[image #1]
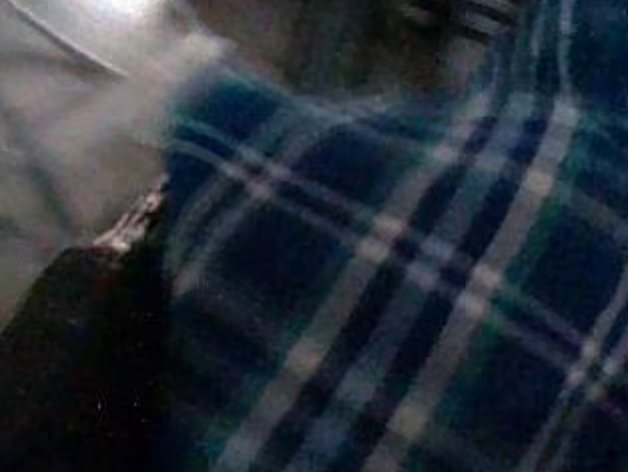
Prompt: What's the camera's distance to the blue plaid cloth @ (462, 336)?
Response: 8.8 cm, roughly.

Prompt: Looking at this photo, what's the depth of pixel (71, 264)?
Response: 8.1 cm from the camera.

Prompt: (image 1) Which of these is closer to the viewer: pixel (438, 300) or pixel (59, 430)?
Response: Pixel (59, 430), by the look of it.

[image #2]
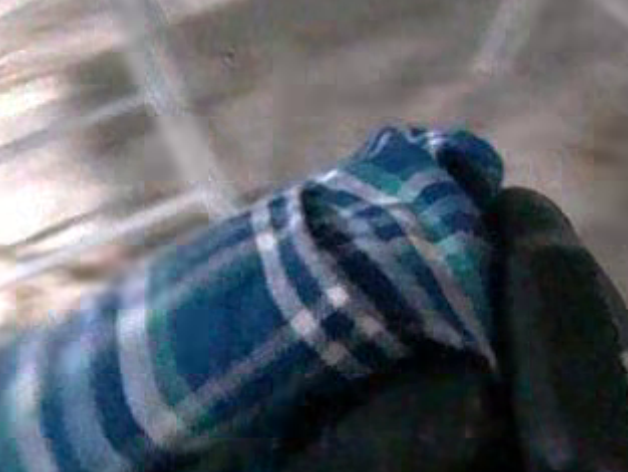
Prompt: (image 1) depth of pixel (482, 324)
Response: Approximately 8.8 cm.

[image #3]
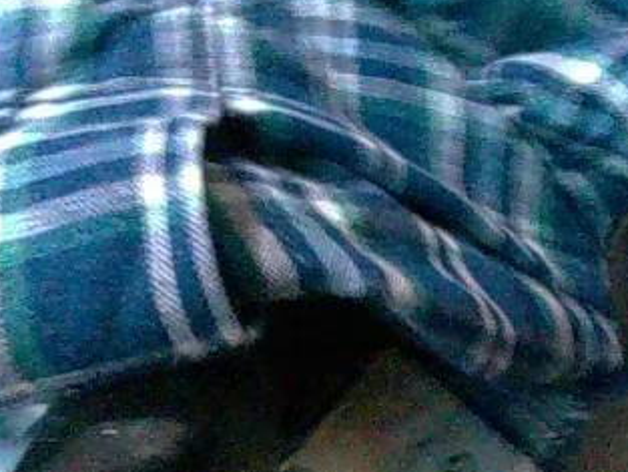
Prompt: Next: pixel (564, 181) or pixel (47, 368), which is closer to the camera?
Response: Pixel (47, 368) is the nearer one.

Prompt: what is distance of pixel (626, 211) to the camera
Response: It's roughly 9.3 cm from the lens.

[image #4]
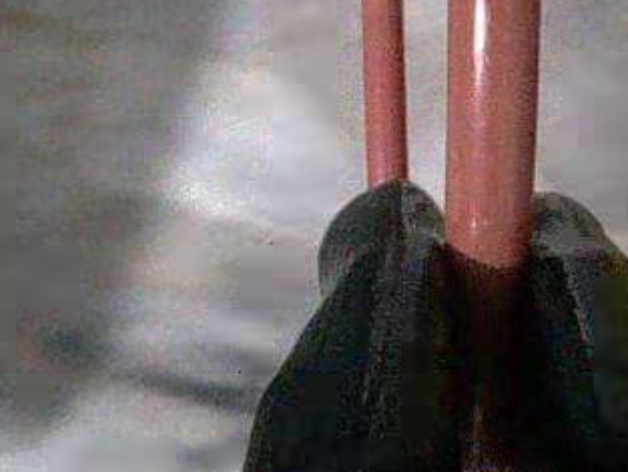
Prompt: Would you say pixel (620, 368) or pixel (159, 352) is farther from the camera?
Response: The farther one is pixel (159, 352).

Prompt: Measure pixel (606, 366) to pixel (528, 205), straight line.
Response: 2.0 cm

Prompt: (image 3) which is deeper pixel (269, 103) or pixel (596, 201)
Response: pixel (596, 201)

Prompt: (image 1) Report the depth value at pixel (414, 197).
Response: Roughly 9.1 cm.

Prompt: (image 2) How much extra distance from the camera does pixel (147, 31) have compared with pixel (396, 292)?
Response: The gap is 77.7 cm.

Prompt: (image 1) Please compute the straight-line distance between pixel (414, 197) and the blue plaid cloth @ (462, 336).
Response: 1.6 cm or so.

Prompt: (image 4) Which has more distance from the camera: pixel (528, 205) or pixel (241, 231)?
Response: I think pixel (241, 231).

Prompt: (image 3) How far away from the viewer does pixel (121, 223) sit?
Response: Somewhere near 6.4 cm.

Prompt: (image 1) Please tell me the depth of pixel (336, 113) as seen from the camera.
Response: I'd estimate 9.5 cm.

